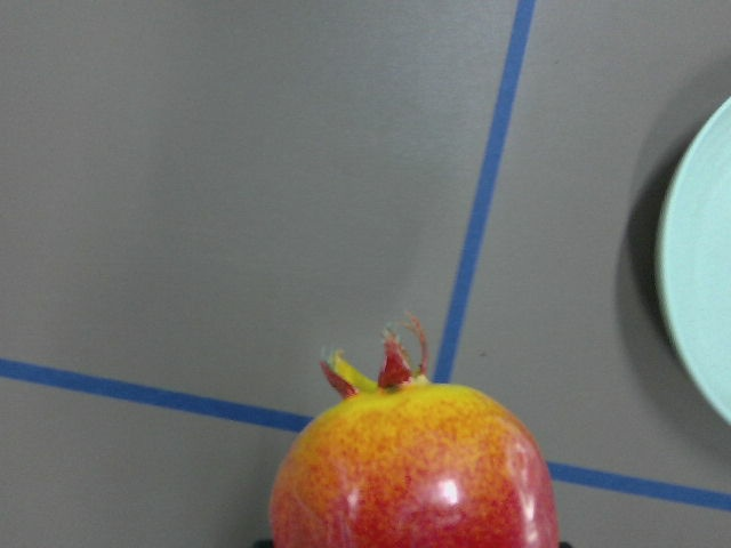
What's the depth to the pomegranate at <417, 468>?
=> 13.1 centimeters
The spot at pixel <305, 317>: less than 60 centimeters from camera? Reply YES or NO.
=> YES
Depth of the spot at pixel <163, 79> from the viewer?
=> 29.6 centimeters
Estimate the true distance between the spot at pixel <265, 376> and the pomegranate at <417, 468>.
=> 18.2 centimeters
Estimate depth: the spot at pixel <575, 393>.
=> 31.1 centimeters
